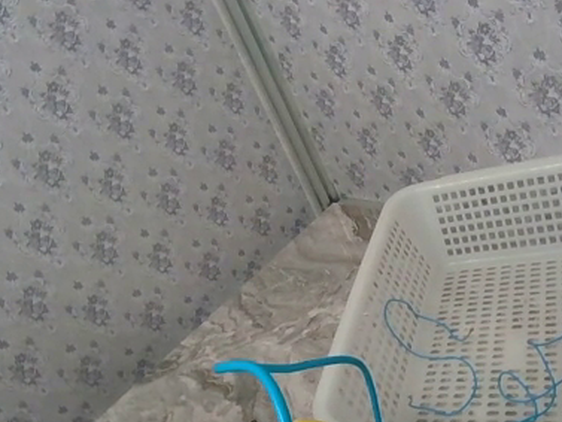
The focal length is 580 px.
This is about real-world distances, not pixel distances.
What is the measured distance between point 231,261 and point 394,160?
11.73 inches

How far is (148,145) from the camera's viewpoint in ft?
2.685

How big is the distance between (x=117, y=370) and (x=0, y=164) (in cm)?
32.6

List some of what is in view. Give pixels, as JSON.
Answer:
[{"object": "thin blue cable", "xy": [278, 391]}]

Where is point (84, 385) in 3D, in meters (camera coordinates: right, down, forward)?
(-0.272, 0.242, 0.796)

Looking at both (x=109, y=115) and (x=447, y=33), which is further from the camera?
(x=109, y=115)

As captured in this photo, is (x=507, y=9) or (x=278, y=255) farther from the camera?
(x=278, y=255)

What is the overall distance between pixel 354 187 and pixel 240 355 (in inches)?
14.09

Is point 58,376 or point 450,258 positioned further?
point 58,376

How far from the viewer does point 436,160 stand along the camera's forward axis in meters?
0.784

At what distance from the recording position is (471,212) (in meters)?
0.664

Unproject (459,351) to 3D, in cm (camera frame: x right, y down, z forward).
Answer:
(18.0, 14.1, 58.0)

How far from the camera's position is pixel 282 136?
95.6 centimetres

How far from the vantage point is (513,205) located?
64.0 cm

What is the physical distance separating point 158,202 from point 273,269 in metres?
0.196

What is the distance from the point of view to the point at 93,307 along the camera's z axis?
79.3cm

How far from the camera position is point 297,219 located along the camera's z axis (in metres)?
1.002

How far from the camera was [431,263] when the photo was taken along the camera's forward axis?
688 millimetres
